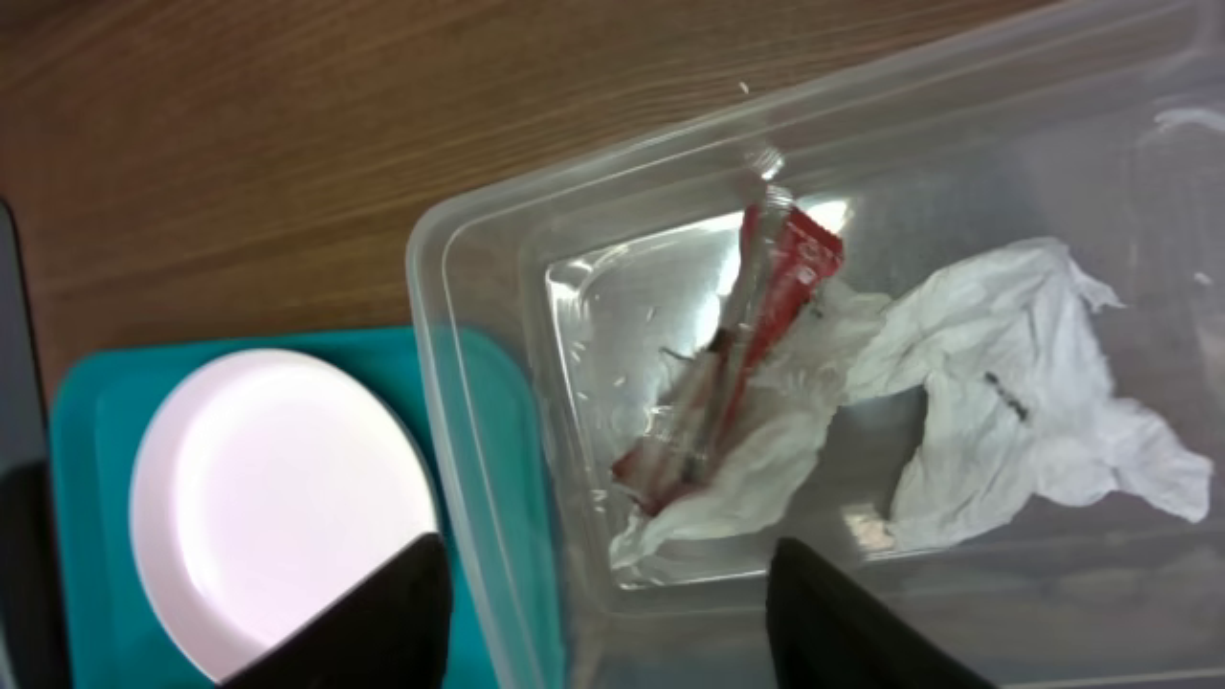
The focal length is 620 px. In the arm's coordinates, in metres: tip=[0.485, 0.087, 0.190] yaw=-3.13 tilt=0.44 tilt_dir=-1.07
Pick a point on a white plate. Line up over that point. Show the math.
White plate: at (282, 496)
Going straight down, the gripper lands at: (693, 417)
Offset right in the image ≈ -0.226 m
Offset up in the image ≈ -0.060 m
Image right, in the arm's axes = (cos(yaw), sin(yaw)) = (cos(-3.13), sin(-3.13)) = (-1.000, -0.012)
Image up, in the arm's axes = (-sin(yaw), cos(yaw)) = (0.012, -1.000)
Move = offset right × image right + offset up × image up = -0.226 × (-1.000, -0.012) + (-0.060) × (0.012, -1.000) = (0.225, 0.063) m
New position = tip + move = (0.485, 0.087) + (0.225, 0.063) = (0.710, 0.150) m
Distance to move = √(0.225² + 0.063²) = 0.234 m
Lined up before the move (within 0.02 m)? 0.234 ≥ 0.02, so no
